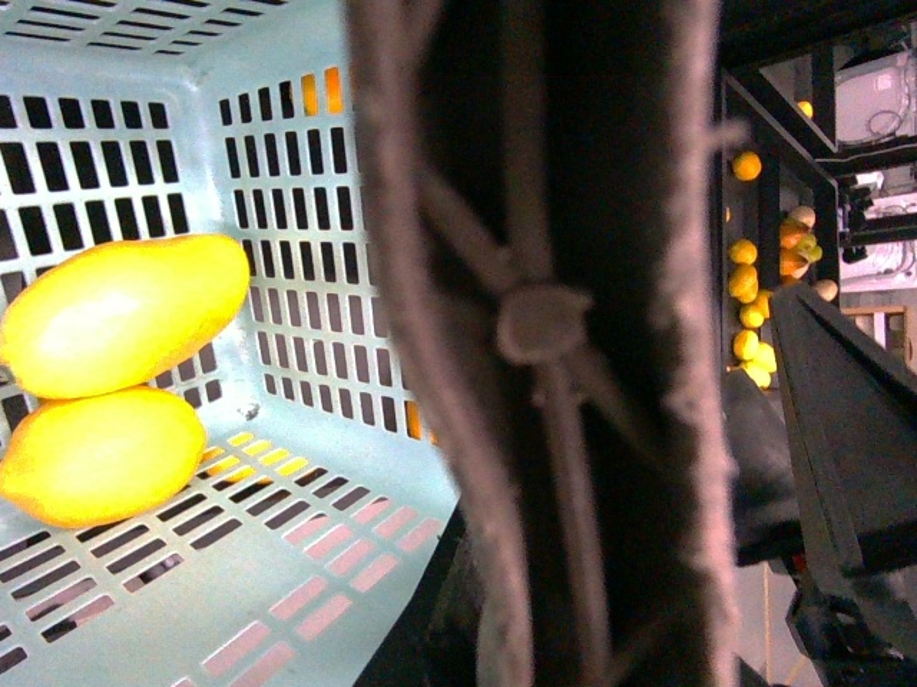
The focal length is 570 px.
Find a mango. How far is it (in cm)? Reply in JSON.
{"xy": [122, 312], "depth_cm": 23.4}
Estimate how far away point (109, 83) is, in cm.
26.6
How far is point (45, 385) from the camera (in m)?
0.230
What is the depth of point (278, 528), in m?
0.267
